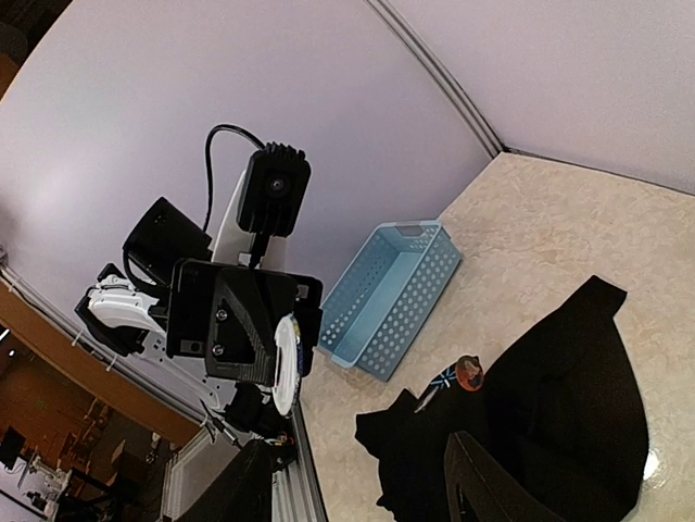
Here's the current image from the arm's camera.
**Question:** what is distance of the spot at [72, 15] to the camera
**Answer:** 48.7 cm

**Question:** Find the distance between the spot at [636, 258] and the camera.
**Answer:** 38.4 cm

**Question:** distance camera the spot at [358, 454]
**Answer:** 51.9 cm

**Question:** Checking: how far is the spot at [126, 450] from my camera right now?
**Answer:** 299.8 cm

